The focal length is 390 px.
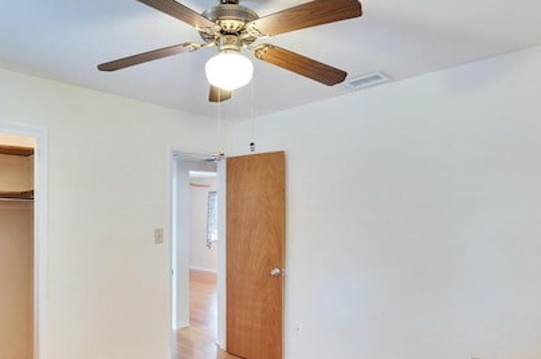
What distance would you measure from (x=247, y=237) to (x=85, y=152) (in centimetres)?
177

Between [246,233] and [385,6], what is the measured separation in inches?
100

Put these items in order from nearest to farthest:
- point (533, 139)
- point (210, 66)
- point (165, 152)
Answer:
point (210, 66) < point (533, 139) < point (165, 152)

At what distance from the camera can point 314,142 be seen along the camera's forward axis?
3676 millimetres

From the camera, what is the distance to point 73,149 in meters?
2.99

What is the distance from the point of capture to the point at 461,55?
2734 millimetres

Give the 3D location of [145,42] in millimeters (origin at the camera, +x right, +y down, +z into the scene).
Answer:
(-732, -787, 2294)

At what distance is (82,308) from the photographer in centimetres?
292

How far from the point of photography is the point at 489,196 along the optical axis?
8.92 feet

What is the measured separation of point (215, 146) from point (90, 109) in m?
1.38

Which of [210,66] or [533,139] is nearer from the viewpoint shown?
[210,66]

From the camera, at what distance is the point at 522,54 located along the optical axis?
8.73 ft

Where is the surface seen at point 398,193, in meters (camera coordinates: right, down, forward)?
(0.98, 0.13, 3.13)

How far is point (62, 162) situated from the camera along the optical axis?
292 cm

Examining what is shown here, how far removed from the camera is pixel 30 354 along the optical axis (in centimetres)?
342

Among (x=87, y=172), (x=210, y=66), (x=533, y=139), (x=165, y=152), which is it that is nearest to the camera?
(x=210, y=66)

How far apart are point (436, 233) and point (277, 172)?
1.55m

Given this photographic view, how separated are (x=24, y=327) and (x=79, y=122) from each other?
82.0 inches

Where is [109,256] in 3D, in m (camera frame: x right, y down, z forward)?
(-1.37, 0.66, 3.13)

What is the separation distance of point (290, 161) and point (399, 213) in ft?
3.87

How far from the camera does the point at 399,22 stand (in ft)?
7.34

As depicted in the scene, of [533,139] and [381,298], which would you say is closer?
[533,139]

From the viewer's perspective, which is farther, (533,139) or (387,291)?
(387,291)
